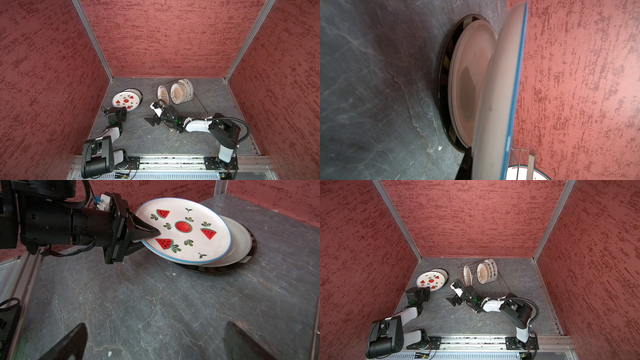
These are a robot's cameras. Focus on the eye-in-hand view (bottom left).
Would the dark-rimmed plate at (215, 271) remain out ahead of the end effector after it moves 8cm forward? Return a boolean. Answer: true
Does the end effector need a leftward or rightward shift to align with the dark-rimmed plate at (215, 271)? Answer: Going by the photo, right.
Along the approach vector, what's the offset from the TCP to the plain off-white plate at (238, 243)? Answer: Roughly 23.1cm ahead of the tips.
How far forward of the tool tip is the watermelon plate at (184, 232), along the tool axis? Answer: About 22.5cm, forward only.
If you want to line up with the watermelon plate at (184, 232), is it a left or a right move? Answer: My answer: right.
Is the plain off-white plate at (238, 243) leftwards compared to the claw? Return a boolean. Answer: false
